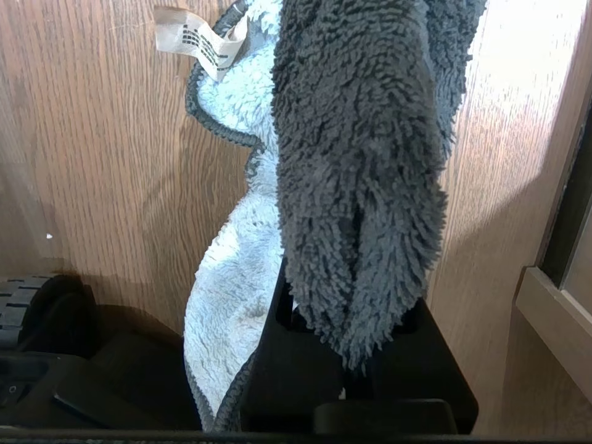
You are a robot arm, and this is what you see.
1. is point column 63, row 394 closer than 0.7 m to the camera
yes
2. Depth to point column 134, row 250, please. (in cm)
51.6 cm from the camera.
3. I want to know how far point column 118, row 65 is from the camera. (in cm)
About 42.6 cm.
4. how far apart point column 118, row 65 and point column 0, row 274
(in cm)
~33.6 cm
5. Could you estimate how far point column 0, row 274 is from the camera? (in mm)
Around 537 mm.
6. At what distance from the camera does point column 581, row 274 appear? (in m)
That's 0.423 m.
